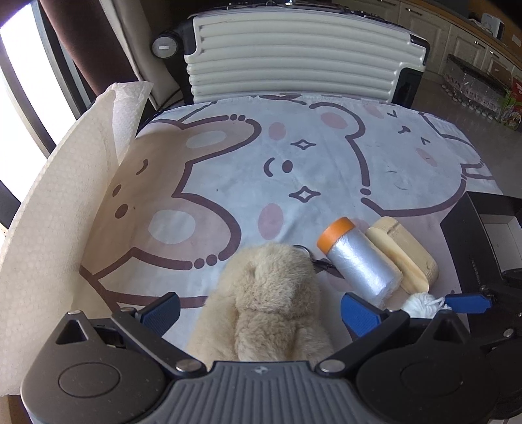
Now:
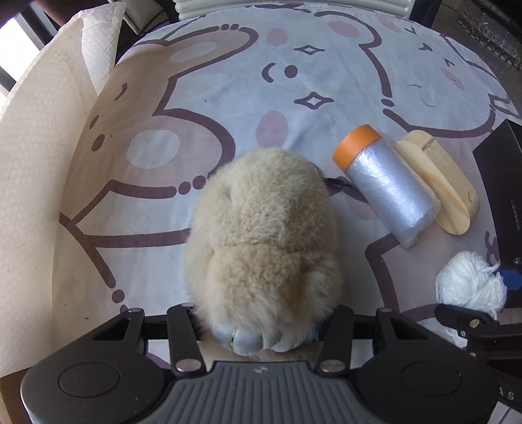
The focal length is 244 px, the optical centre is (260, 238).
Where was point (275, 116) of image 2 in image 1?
[273, 208]
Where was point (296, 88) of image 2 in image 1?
[291, 183]
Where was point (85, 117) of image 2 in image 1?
[108, 184]
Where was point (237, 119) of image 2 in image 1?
[243, 209]
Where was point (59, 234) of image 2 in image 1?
[79, 284]
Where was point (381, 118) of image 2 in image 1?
[359, 206]
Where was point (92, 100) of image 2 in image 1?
[115, 169]
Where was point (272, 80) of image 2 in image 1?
[272, 174]
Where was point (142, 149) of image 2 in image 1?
[162, 225]
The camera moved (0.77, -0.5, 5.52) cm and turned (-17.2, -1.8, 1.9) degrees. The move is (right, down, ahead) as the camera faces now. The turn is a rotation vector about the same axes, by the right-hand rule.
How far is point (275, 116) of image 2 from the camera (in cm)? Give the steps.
Match in image 1: (273, 208)
Lens distortion: too large to triangulate
Depth ≈ 20.9 cm
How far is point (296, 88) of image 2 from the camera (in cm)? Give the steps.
Match in image 1: (291, 183)
Lens distortion: too large to triangulate
Depth ≈ 21.6 cm
